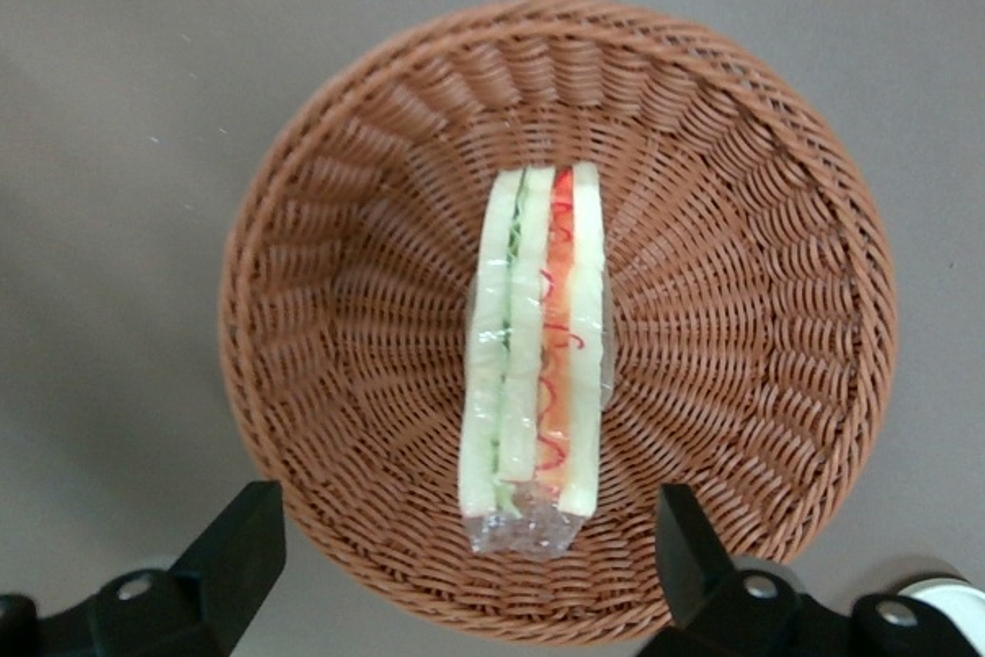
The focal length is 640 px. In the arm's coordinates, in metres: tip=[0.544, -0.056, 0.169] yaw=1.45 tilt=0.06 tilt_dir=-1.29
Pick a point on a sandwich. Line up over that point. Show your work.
Sandwich: pixel (534, 350)
Spot straight below the gripper: (494, 412)
Gap right in the picture: about 0.013 m
Gap up in the picture: about 0.019 m
Picture right, in the arm's axes = (cos(yaw), sin(yaw)) = (cos(1.45), sin(1.45)) = (0.121, 0.993)
Picture up, in the arm's axes = (-sin(yaw), cos(yaw)) = (-0.993, 0.121)
Move = gap right * picture right + gap up * picture up = 0.013 * (0.121, 0.993) + 0.019 * (-0.993, 0.121) = (-0.017, 0.015) m
New position = tip + move = (0.544, -0.056) + (-0.017, 0.015) = (0.527, -0.041) m
Distance to move = sqrt((-0.017)^2 + 0.015^2) = 0.023 m
Lined up before the move (within 0.02 m)? 0.023 >= 0.02, so no
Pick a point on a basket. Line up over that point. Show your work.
Basket: pixel (747, 232)
Spot straight below the gripper: (494, 412)
Gap right in the picture: about 0.113 m
Gap up in the picture: about 0.051 m
Picture right, in the arm's axes = (cos(yaw), sin(yaw)) = (cos(1.45), sin(1.45)) = (0.121, 0.993)
Picture up, in the arm's axes = (-sin(yaw), cos(yaw)) = (-0.993, 0.121)
Move = gap right * picture right + gap up * picture up = 0.113 * (0.121, 0.993) + 0.051 * (-0.993, 0.121) = (-0.037, 0.118) m
New position = tip + move = (0.544, -0.056) + (-0.037, 0.118) = (0.507, 0.062) m
Distance to move = sqrt((-0.037)^2 + 0.118^2) = 0.124 m
Lined up before the move (within 0.02 m)? 0.124 >= 0.02, so no
